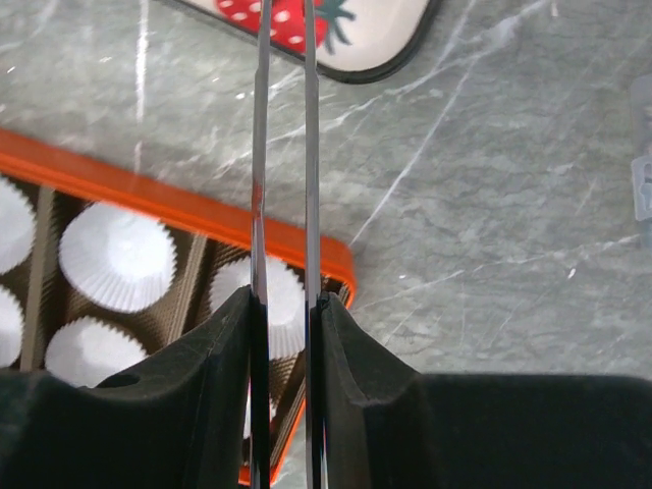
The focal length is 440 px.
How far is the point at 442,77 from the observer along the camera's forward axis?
0.974 ft

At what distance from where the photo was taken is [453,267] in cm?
34.7

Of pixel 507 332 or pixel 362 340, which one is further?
pixel 507 332

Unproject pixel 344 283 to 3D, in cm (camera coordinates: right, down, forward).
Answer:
(1.2, 2.6, 29.3)

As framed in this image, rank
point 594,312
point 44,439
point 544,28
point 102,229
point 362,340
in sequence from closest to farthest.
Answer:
point 44,439 < point 362,340 < point 544,28 < point 102,229 < point 594,312

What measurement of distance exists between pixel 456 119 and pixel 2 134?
316 mm

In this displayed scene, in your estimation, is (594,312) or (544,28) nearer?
(544,28)

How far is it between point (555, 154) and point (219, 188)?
24.1 centimetres

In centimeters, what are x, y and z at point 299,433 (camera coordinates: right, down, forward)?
(-2.5, 17.5, 40.8)

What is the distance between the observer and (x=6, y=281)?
32.9 centimetres

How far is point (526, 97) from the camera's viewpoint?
302 mm

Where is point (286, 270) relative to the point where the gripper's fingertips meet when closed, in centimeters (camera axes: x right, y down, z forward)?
(-1.5, 0.0, 16.3)

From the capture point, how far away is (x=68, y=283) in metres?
0.331

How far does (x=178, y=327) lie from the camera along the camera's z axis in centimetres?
31.4

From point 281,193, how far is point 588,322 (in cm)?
26.7

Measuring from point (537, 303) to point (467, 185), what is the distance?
0.116 meters

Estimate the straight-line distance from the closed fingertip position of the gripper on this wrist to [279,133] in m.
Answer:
0.188

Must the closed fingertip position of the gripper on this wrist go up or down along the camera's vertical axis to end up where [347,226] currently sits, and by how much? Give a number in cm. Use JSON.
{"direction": "up", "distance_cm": 3.1}

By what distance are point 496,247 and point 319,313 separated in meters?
0.256

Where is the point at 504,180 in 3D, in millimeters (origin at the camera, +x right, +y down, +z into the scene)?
(128, -46, 323)

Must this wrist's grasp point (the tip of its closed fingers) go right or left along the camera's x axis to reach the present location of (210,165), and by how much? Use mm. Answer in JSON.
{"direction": "left", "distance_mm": 71}

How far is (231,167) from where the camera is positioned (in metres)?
0.318

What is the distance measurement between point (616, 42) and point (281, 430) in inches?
14.22

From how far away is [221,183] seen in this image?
1.059 feet

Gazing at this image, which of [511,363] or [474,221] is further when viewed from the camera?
[511,363]

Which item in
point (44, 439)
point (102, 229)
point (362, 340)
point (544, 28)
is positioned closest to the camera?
point (44, 439)

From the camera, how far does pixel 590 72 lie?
29.7 cm
